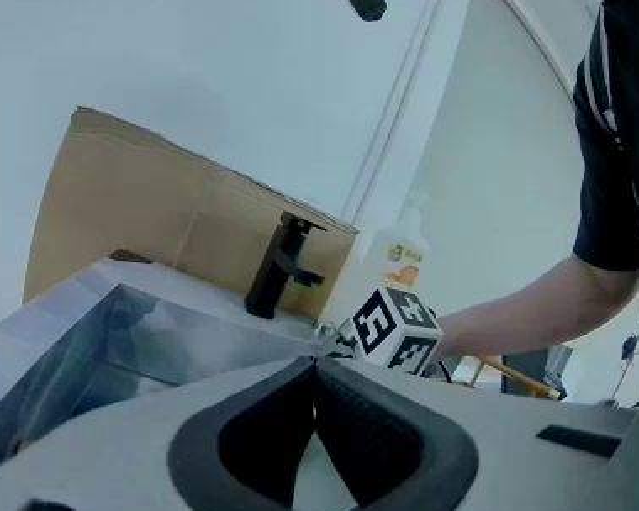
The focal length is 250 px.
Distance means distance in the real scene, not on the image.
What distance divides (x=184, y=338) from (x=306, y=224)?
0.796 feet

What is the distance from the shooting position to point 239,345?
0.353 meters

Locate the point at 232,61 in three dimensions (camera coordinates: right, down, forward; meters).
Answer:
(-0.167, -0.374, 0.394)

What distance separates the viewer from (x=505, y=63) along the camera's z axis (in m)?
1.003

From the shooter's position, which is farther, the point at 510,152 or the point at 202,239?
the point at 510,152

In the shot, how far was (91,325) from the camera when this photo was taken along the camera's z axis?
0.707 ft

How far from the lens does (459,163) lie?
3.295ft

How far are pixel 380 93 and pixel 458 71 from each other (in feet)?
2.543

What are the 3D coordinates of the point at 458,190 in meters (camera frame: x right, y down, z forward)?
(0.619, -0.280, 1.028)

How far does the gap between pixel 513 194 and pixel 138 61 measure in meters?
1.635

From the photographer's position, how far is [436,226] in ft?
3.349

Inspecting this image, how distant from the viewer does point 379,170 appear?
53.5cm

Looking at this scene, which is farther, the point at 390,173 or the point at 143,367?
the point at 390,173

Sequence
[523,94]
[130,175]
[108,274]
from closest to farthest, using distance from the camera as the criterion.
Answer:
[108,274] → [130,175] → [523,94]

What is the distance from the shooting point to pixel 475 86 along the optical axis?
952mm

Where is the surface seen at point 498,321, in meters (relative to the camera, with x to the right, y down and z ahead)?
(0.201, 0.078, 0.251)

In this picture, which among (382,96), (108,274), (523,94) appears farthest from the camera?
(523,94)

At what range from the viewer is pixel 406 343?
228mm

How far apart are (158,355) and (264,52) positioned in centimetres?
57.3

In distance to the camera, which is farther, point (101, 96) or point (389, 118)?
point (389, 118)

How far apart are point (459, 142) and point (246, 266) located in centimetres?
105.9

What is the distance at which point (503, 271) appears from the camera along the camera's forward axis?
1.251 meters

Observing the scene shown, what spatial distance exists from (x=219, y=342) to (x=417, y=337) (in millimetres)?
265
